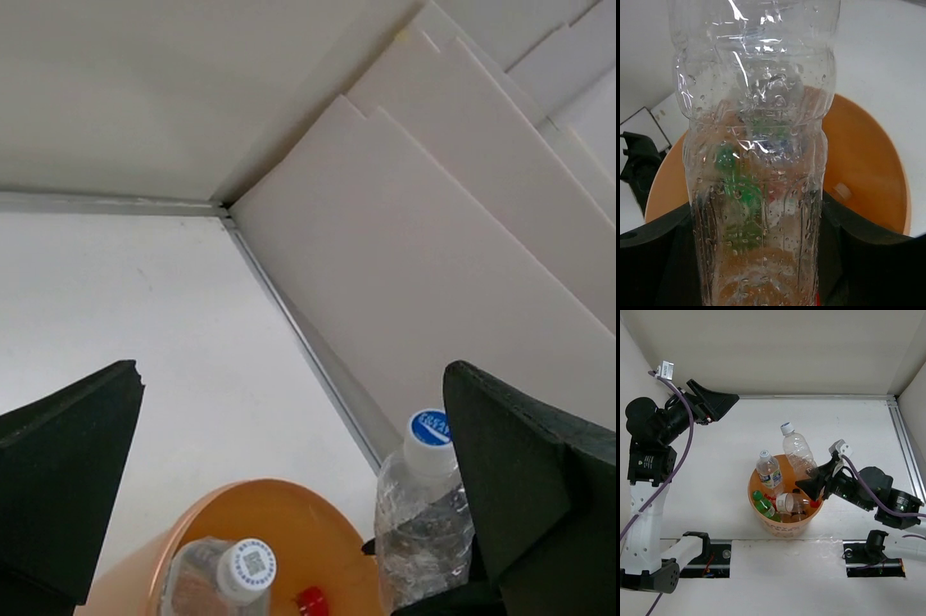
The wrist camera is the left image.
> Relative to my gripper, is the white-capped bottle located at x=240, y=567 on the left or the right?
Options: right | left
left
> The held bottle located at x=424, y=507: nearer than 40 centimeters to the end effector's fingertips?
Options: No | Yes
Yes
